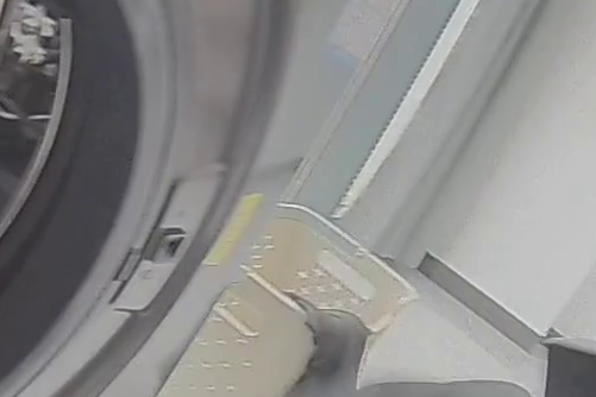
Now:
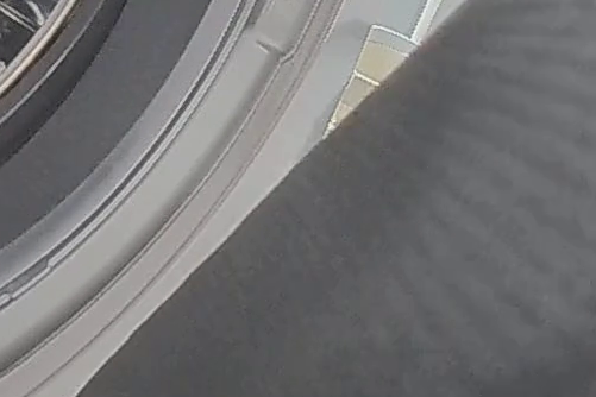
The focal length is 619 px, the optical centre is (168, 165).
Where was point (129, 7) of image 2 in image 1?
[21, 274]
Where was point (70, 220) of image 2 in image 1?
out of view
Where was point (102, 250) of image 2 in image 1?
out of view
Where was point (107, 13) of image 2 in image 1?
[6, 272]
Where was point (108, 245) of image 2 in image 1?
out of view
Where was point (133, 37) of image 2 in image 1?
[20, 299]
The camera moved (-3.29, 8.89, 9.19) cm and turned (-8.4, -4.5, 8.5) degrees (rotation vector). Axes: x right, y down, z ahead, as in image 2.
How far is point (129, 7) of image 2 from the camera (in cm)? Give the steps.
In image 1: (21, 274)
Lens distortion: small
Without the rotation = (21, 274) rotated by (8.4, 4.5, -8.5) degrees = (84, 198)
Disparity in y = 198 − 7 = 191 px
Pixels from centre = 198 − 165 = 33 px
Depth = (focal length × move down − pixels from centre × move ahead) / disparity = (619 × 8.89 − 33 × 9.19) / 191 = (5502.91 − 303.27) / 191 = 5199.64 / 191 = 27.2 cm
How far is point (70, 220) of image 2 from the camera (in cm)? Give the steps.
In image 1: out of view, so can't triangulate
Estimated depth ≈ 24.1 cm
